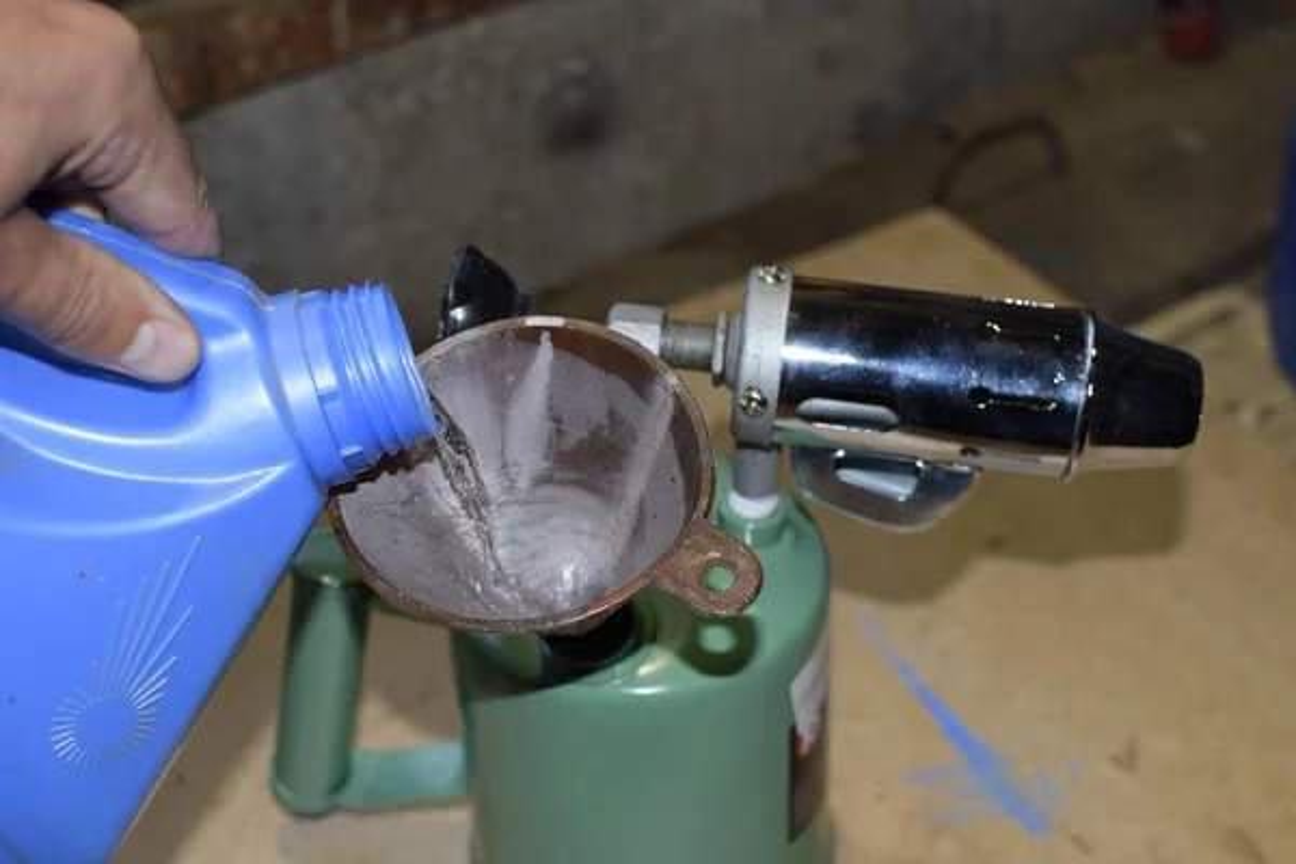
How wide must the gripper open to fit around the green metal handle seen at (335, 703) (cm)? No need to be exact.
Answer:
Around 6 centimeters across.
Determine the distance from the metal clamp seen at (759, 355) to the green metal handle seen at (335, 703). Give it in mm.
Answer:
I'd say 184 millimeters.
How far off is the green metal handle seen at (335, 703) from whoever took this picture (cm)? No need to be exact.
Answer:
72 centimeters, roughly.
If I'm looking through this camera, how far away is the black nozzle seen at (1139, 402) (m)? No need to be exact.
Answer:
Approximately 0.65 meters.
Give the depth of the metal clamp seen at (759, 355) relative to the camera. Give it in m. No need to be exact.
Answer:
Roughly 0.65 meters.
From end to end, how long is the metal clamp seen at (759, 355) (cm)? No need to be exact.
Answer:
It's 5 centimeters long.
